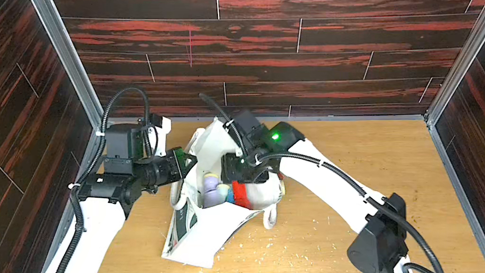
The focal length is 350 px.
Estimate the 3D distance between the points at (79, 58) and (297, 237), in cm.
83.8
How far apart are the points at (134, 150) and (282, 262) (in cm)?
49.8
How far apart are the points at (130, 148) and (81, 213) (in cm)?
14.3
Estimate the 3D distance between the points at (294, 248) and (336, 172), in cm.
41.5
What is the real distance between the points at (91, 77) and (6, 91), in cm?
34.3
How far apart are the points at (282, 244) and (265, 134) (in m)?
0.41
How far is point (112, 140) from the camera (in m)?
0.59
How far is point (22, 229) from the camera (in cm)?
85.7
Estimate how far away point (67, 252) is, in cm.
46.1
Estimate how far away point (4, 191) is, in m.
0.79
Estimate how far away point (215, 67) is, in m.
1.06
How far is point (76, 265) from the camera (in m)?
0.45
